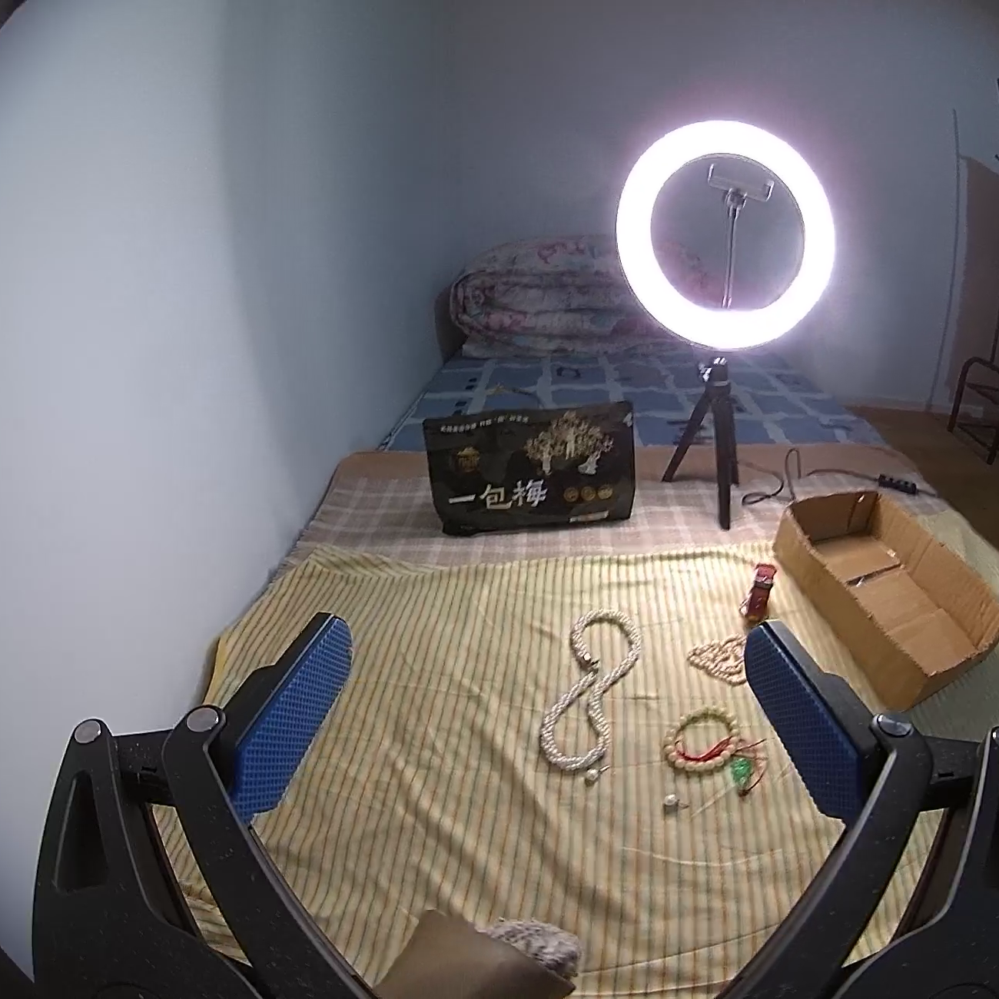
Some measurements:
Need to know how long the black bag at pixel 505,469 is before moving on. (in cm) 23.3 centimetres.
teleop here, will the black bag at pixel 505,469 fit between the pads at 31 centimetres open? (Y/N) Y.
Next: the black bag at pixel 505,469 or the yellow striped cloth at pixel 424,795, which is closer to the camera? The yellow striped cloth.
How far is the black bag at pixel 505,469 to the yellow striped cloth at pixel 424,795, in cm? 35.1 centimetres.
